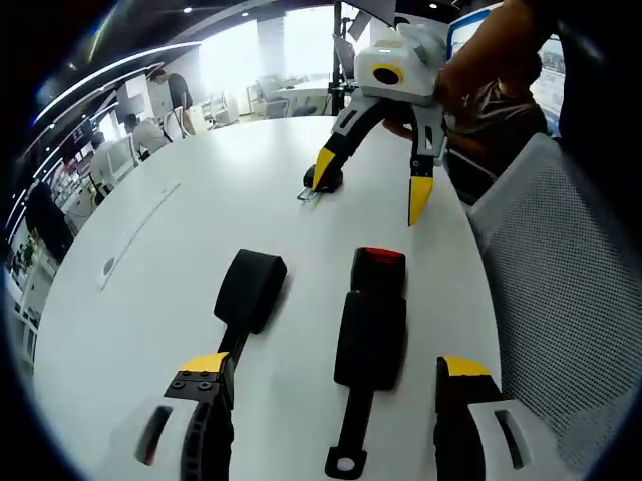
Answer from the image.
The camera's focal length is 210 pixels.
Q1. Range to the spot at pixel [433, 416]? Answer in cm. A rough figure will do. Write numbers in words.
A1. Twelve centimetres

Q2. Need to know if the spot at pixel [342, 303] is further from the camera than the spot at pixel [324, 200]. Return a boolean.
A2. False

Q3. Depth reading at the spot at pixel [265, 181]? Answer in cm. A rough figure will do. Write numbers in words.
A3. Thirty-two centimetres

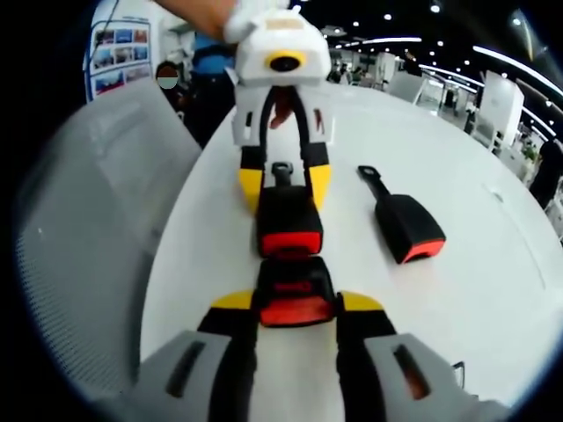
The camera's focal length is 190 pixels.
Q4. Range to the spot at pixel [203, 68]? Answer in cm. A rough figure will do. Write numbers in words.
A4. Seventy-one centimetres

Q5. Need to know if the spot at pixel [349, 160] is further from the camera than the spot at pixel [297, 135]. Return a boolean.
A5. False

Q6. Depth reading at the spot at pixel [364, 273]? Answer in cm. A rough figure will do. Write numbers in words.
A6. Fourteen centimetres

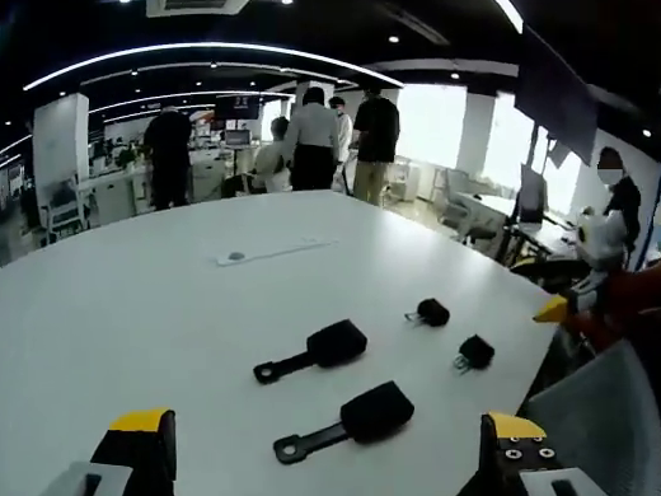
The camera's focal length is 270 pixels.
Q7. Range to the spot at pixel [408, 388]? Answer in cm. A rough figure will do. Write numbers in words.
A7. Thirty-one centimetres

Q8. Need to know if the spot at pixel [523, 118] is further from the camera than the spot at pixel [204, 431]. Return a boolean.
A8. True

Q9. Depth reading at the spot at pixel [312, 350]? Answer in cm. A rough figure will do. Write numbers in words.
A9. Thirty-three centimetres

